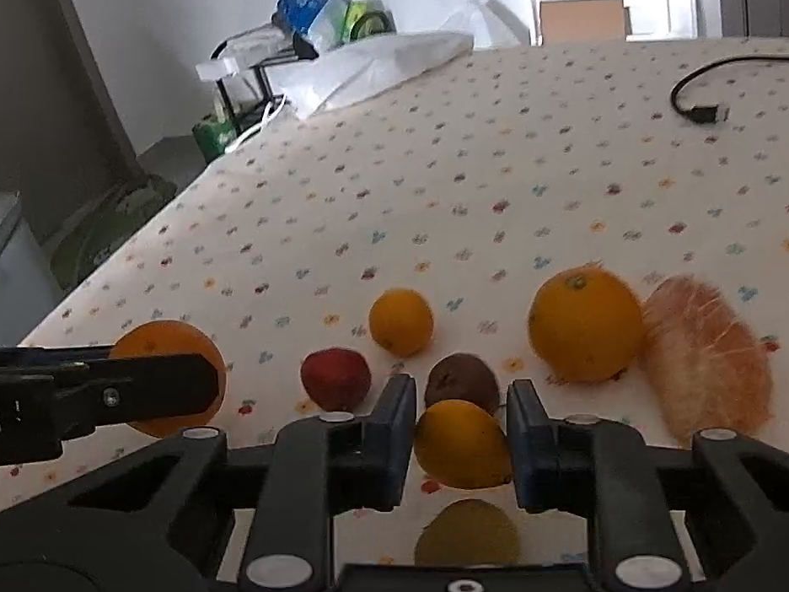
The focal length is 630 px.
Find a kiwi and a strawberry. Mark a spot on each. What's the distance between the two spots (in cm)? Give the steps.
Kiwi: pixel (464, 381), depth ~ 19.6 cm
Strawberry: pixel (335, 379), depth ~ 21.1 cm
Gap in the image plane ~ 4.5 cm
Depth gap = 21.1 - 19.6 = 1.5 cm
Distance = sqrt(gap in the image plane**2 + depth gap**2) = sqrt(4.5**2 + 1.5**2) = 4.7 cm
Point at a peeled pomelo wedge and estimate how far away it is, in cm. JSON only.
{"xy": [708, 367], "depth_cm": 18.0}
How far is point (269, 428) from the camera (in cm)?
22.1
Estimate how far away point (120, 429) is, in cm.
23.4
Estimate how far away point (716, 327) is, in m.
0.19
